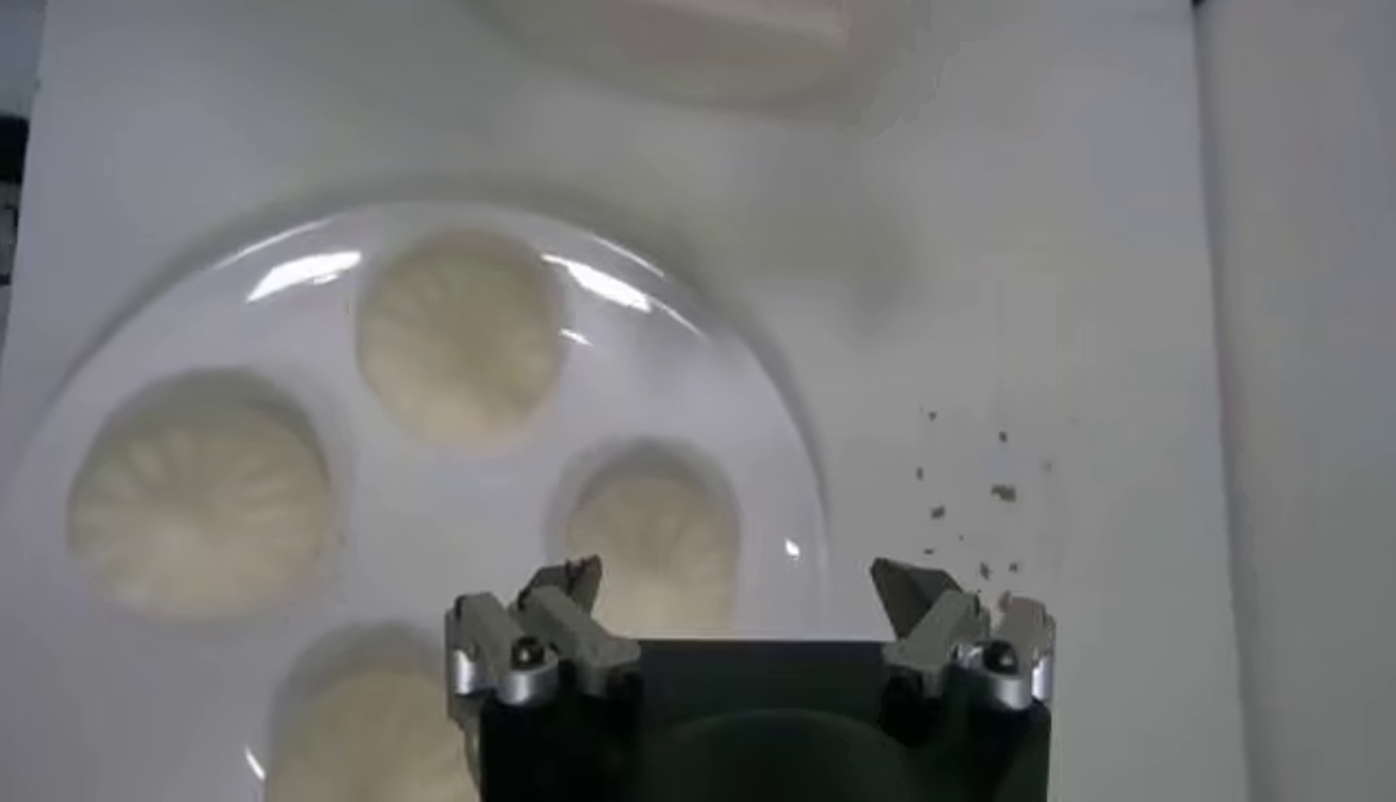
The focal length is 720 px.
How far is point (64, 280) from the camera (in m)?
0.282
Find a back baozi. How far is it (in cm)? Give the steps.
Position in the image: (653, 535)
Endpoints: (568, 553), (738, 553)
Size in pixels = 738 − 568 = 170 px
Real size ≈ 7.6 cm
Distance = focal length × real size / size in pixels = 720 × 7.6 / 170 = 32.2 cm
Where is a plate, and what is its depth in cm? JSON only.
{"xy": [764, 412], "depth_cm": 32.5}
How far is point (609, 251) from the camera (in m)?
0.308
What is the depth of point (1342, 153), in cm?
36.7
